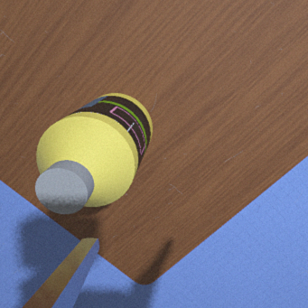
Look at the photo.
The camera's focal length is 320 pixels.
Identify whichever of pixel column 163, row 235 and the bottle at column 92, row 154 lies farther from the camera. pixel column 163, row 235
From the camera, how far is pixel column 64, row 239? (Unit: inches) 15.1
Estimate the distance between the camera and pixel column 148, row 264. (Unit: inches) 15.1
How long would a straight line from pixel column 282, row 165 to the bottle at column 92, row 154 be? (Unit: inches) 8.1
dist pixel column 211, row 12 to pixel column 148, row 264? (Unit: inches) 11.2
the depth at pixel column 282, row 165? (Unit: inches) 12.6
So how far away from us is pixel column 145, row 36 in this picture? (Unit: inches) 11.6
I'd like to know which is nearer the camera: pixel column 211, row 12 or pixel column 118, row 119. pixel column 118, row 119
